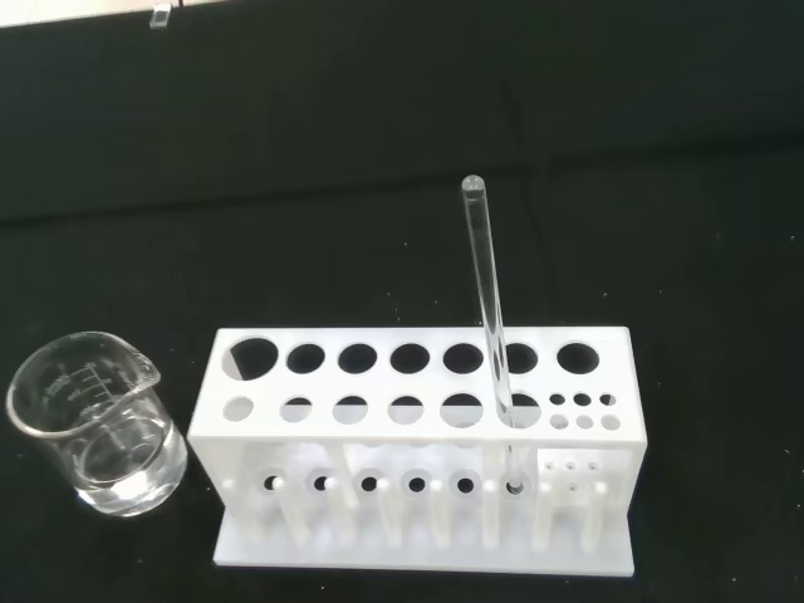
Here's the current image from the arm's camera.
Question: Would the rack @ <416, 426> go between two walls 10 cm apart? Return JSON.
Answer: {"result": false}

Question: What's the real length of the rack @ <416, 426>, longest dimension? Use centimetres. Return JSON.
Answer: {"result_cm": 22.5}

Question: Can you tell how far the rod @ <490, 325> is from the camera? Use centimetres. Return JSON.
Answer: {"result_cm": 31.3}

